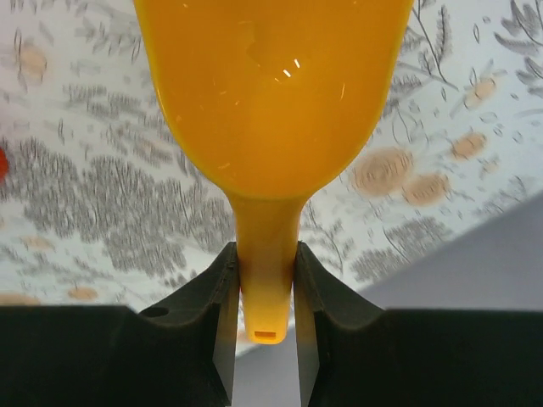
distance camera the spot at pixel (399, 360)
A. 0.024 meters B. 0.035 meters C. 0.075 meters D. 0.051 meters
B

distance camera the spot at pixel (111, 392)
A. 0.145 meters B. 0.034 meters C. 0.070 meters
B

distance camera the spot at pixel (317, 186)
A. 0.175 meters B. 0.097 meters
B

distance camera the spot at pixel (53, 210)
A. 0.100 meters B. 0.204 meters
B

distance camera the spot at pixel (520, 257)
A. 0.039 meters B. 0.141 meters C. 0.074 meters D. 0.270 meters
D

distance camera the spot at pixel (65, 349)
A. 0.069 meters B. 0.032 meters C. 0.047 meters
B

